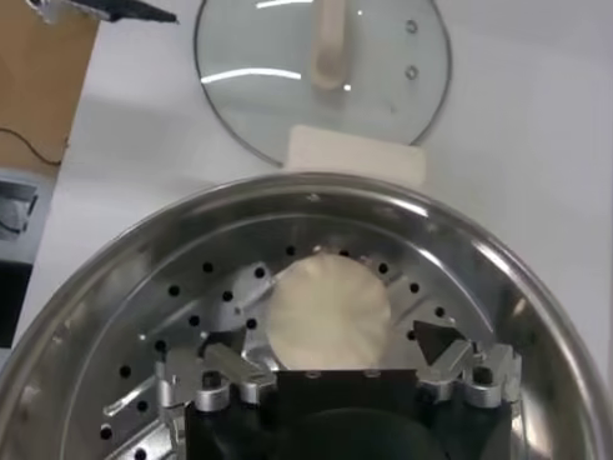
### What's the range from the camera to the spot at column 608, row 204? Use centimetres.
45.4

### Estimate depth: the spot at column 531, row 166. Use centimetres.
45.4

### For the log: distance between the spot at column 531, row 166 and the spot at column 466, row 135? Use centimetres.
8.1

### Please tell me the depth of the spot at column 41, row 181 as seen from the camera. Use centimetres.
93.1

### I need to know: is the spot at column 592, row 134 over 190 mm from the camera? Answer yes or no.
yes

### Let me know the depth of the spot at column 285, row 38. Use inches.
18.1

